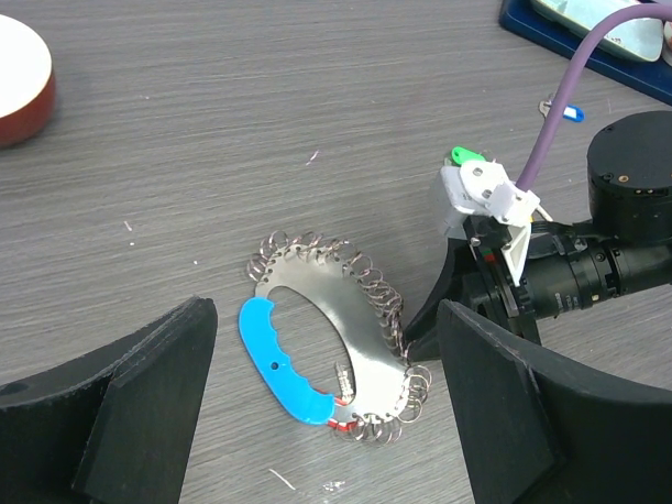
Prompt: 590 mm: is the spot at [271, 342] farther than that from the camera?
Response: no

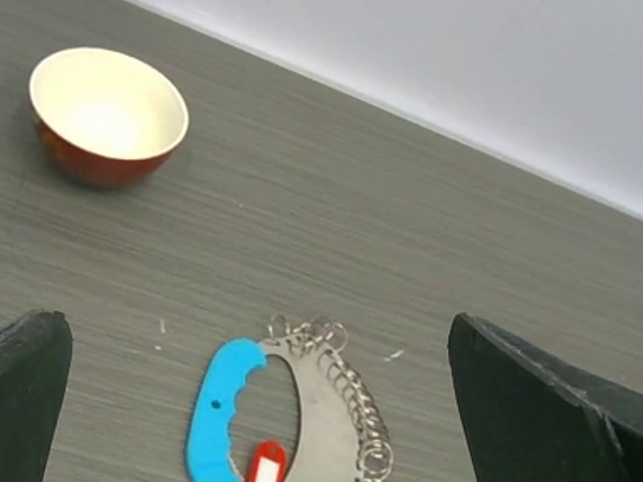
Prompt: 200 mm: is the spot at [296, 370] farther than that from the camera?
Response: yes

